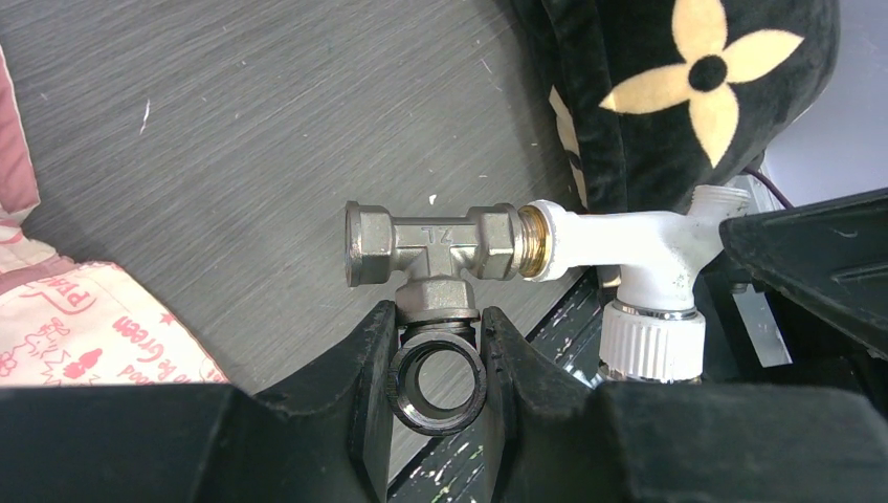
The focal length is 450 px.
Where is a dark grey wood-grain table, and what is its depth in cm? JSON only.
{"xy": [209, 137], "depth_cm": 34.4}
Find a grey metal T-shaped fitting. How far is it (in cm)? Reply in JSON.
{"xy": [424, 244], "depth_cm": 13.4}
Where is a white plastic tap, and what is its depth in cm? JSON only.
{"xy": [628, 246], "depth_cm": 15.8}
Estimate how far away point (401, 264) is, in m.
0.134
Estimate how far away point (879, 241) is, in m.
0.149
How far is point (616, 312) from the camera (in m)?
0.177
